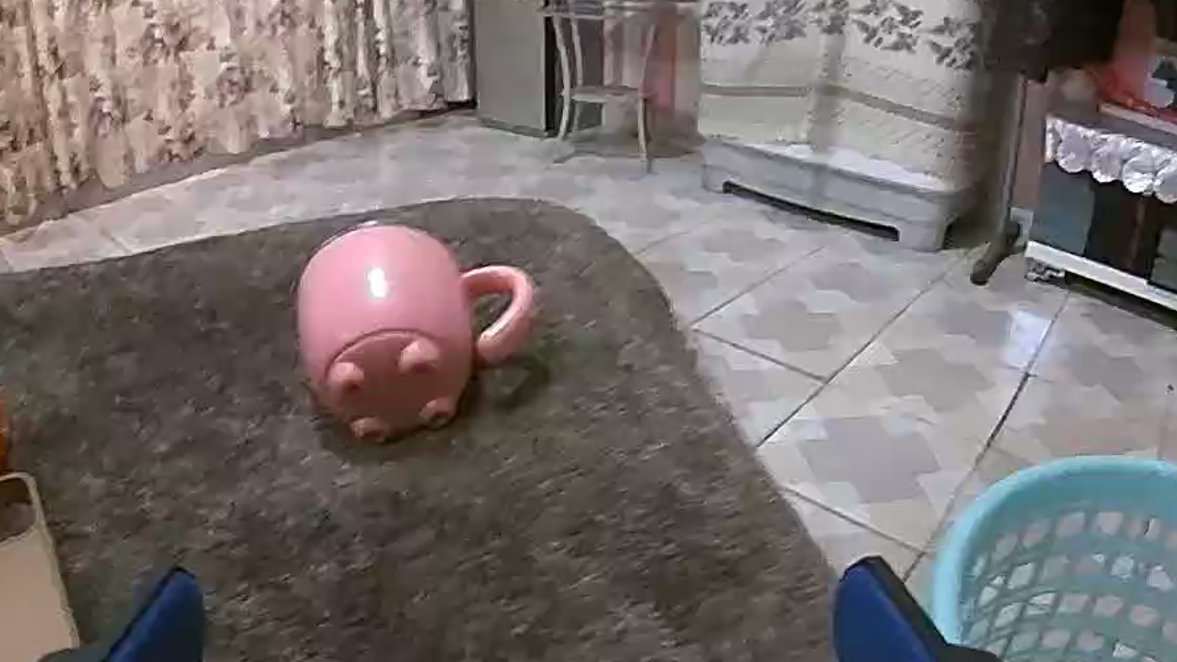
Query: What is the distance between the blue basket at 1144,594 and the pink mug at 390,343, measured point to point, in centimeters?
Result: Approx. 37.7 cm.
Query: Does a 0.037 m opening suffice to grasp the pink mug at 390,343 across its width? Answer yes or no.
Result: No.
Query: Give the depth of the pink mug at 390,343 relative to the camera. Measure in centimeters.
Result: Approx. 31.2 cm.
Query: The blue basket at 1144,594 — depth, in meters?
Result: Approx. 0.293 m.
